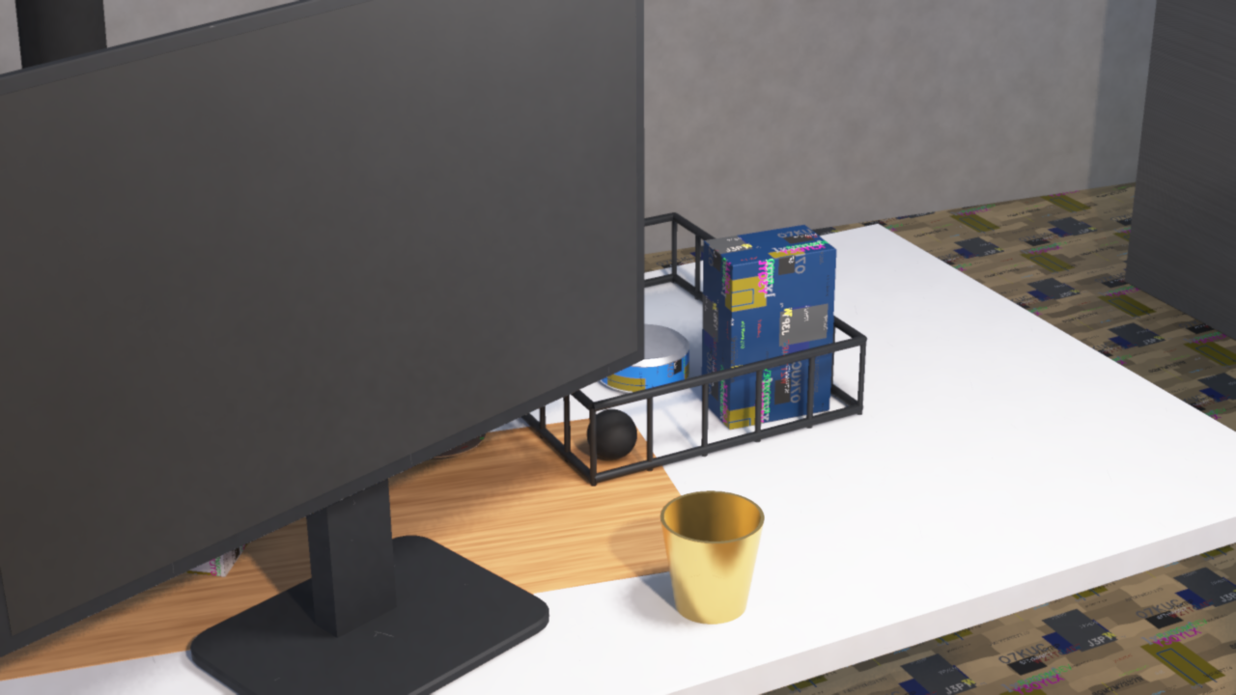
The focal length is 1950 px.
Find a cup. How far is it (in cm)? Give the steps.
Location: (712, 567)
Opposite edges: (712, 490), (712, 624)
Size in pixels = 624 - 490 = 134 px
Physical size ~ 9.9 cm
Depth = focal length * physical size / size in pixels = 1950 * 9.9 / 134 = 144.1 cm
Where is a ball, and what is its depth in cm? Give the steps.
Location: (614, 433)
Opposite edges: (616, 409), (616, 458)
Size in pixels = 458 - 409 = 49 px
Physical size ~ 4.1 cm
Depth = focal length * physical size / size in pixels = 1950 * 4.1 / 49 = 163.2 cm
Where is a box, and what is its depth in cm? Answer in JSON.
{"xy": [767, 320], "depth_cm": 165.9}
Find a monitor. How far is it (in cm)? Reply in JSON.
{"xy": [305, 311], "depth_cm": 126.2}
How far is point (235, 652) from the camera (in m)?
1.374
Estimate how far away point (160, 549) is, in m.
1.234
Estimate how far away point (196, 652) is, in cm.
137.4
